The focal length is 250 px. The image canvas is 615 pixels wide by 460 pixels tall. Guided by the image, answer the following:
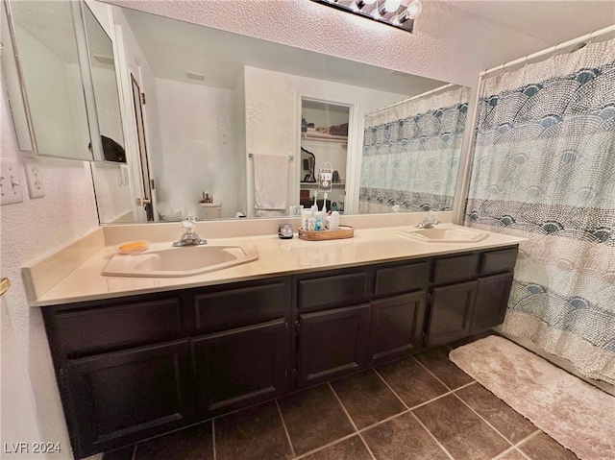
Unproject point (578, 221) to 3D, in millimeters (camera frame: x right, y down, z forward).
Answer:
(1593, -51, 1443)

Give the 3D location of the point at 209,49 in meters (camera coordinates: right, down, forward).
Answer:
(-0.50, -0.93, 1.26)

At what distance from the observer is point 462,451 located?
111cm

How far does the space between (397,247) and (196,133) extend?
4.17 ft

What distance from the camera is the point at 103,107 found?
1.10 m

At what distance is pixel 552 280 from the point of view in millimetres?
1604

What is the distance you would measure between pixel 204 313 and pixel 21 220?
0.60m

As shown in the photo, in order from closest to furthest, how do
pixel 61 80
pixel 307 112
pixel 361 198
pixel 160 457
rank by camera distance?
pixel 61 80 < pixel 160 457 < pixel 307 112 < pixel 361 198

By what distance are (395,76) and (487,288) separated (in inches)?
61.9

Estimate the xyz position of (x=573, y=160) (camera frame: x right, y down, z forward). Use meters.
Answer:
(1.56, -0.41, 1.44)

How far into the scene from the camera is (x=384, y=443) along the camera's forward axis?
44.8 inches

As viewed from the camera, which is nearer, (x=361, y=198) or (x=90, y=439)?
(x=90, y=439)

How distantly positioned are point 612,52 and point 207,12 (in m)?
2.08

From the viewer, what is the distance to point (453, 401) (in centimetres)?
136

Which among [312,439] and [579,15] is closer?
[312,439]

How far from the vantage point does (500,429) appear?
121 centimetres

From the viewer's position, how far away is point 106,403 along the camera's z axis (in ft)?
2.93

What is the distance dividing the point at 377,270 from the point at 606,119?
1.48 m

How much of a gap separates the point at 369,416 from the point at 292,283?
843 mm

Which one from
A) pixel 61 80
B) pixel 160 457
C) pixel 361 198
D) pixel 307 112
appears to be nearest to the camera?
pixel 61 80

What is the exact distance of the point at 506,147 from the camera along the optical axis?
1770 mm

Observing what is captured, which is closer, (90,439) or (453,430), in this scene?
(90,439)

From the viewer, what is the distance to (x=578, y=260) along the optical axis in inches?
57.5
